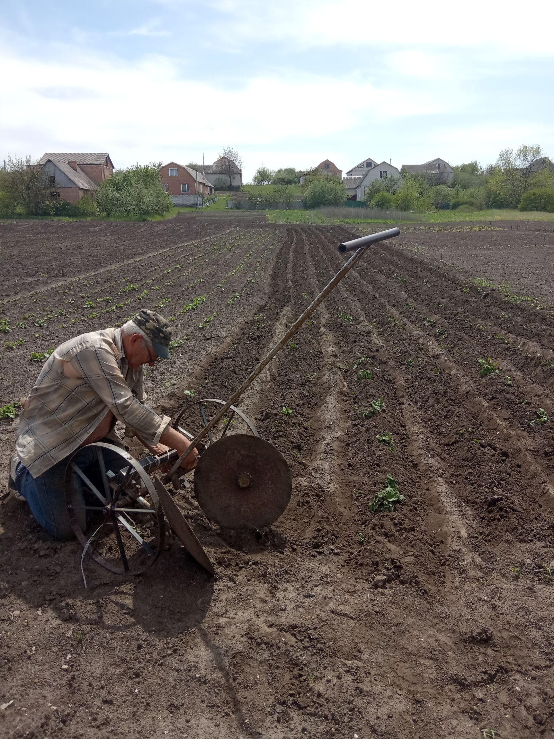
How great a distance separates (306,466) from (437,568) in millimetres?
1901

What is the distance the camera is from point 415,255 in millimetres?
25375

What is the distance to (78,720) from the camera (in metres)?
2.92

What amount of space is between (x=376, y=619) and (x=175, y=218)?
63.7 m

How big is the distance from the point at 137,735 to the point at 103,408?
2.27 m

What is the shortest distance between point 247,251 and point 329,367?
65.5 ft

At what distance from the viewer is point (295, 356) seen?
31.3ft

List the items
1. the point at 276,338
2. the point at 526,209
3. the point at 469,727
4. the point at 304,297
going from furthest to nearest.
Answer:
the point at 526,209, the point at 304,297, the point at 276,338, the point at 469,727

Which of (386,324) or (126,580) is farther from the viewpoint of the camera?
(386,324)

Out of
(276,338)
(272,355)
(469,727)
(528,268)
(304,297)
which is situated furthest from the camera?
(528,268)

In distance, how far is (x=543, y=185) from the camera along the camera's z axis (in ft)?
251

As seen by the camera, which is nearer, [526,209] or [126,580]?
[126,580]

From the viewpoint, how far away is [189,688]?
3.14 m

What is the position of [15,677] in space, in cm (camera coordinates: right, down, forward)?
(-159, 187, 318)

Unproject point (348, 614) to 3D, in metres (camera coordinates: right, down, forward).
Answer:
(0.51, 1.75, 3.72)

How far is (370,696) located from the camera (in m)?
3.08

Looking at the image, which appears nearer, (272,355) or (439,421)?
(272,355)

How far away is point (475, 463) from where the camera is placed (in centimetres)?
578

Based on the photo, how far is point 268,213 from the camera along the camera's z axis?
2859 inches

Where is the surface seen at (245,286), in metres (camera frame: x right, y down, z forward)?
(-1.04, -2.75, 17.27)

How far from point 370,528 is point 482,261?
21.4 meters

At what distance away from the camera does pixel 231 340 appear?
427 inches

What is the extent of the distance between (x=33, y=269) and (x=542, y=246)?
28765 mm
